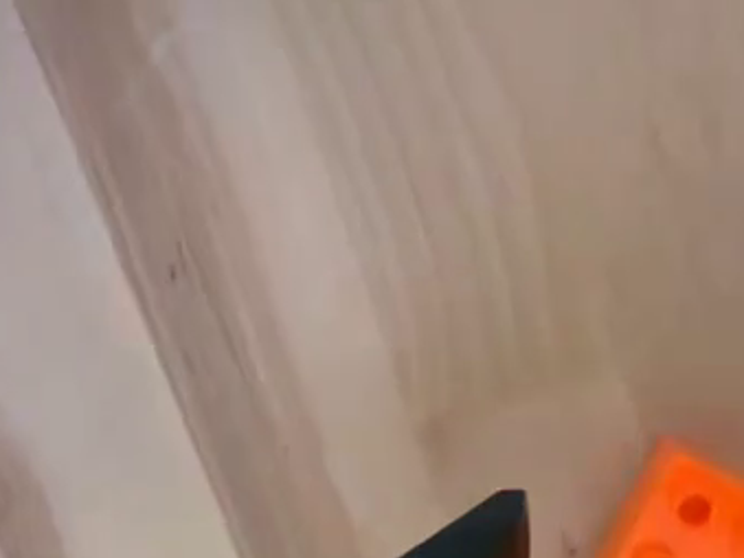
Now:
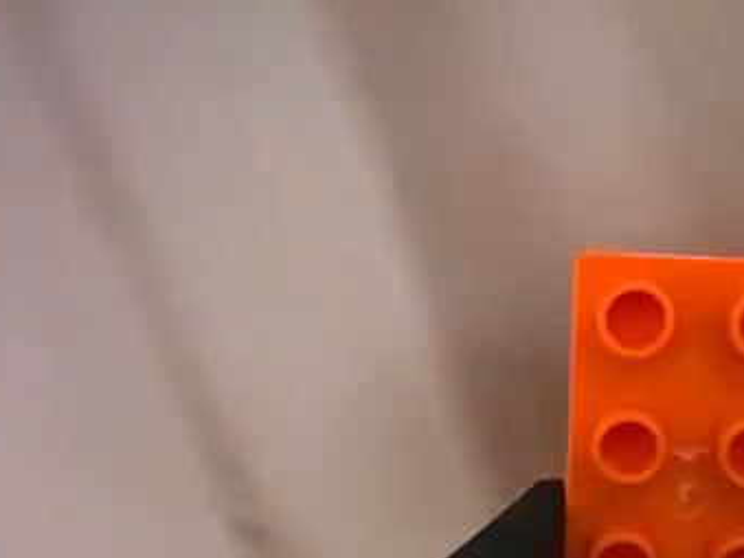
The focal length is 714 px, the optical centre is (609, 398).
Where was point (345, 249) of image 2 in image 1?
[79, 204]
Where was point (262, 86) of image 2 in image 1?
[6, 70]
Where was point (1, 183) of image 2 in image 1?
out of view
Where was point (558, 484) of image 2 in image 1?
on the gripper
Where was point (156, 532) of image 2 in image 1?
out of view
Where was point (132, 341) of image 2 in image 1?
out of view
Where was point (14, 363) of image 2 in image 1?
out of view
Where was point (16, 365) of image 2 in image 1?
out of view
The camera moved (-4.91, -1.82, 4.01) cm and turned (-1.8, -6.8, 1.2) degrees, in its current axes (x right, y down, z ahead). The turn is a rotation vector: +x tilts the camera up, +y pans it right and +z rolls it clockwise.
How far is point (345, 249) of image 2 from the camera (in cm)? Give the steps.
In image 1: (79, 204)
Lens distortion: too large to triangulate
Depth ≈ 11.5 cm
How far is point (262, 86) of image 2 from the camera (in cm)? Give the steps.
In image 1: (6, 70)
Lens distortion: too large to triangulate
Depth ≈ 11.1 cm
